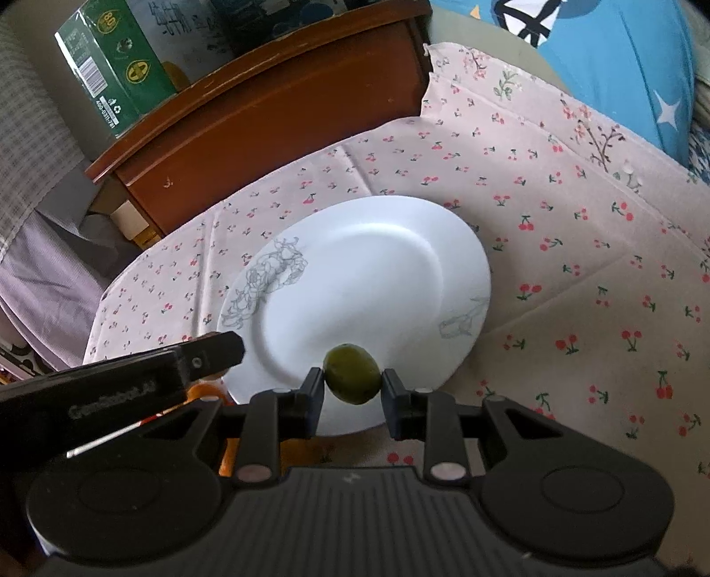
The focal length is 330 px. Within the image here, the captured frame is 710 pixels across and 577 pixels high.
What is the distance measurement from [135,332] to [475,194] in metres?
0.381

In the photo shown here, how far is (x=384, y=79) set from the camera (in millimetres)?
341

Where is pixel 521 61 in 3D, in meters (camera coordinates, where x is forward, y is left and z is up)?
(0.183, -0.134, 0.185)

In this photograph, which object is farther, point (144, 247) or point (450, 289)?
point (144, 247)

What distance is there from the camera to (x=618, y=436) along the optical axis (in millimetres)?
112

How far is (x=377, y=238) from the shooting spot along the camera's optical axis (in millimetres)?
257

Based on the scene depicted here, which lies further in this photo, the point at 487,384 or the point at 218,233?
the point at 218,233

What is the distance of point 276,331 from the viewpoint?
235mm

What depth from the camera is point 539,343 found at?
162 millimetres

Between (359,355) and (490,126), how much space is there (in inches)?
10.68

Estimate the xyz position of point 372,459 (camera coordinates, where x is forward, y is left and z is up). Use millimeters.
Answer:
(159, -11, -85)

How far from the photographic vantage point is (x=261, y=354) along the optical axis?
22.3 cm

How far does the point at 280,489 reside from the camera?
0.051 meters

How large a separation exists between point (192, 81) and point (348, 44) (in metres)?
0.201

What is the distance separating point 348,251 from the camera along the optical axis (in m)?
0.261

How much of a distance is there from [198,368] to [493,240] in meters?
0.205

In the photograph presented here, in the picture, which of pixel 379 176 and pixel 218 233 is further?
pixel 218 233

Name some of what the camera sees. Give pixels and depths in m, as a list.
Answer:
- plate (364, 275): 0.237 m
